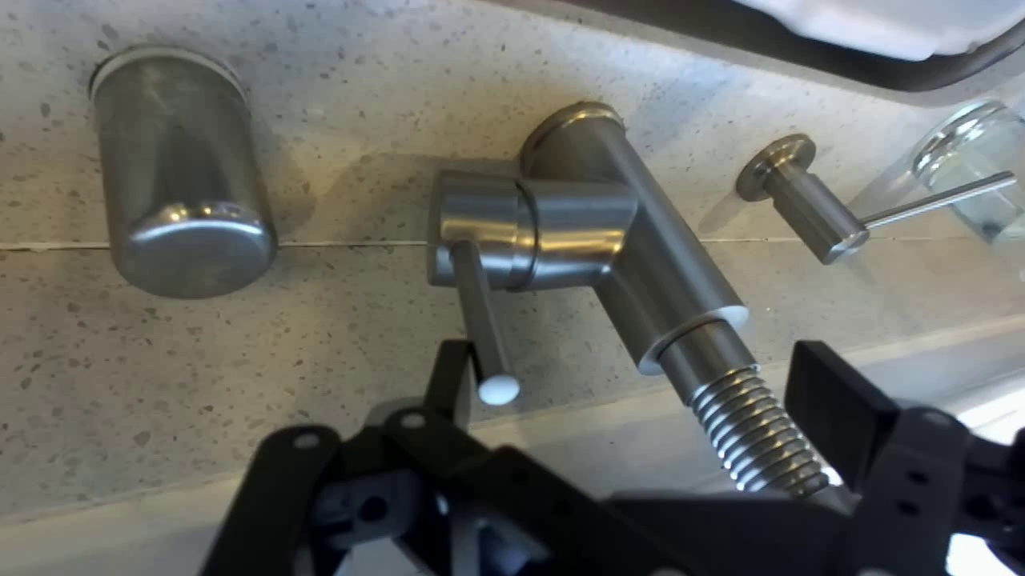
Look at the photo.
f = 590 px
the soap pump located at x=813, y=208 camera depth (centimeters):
34.1
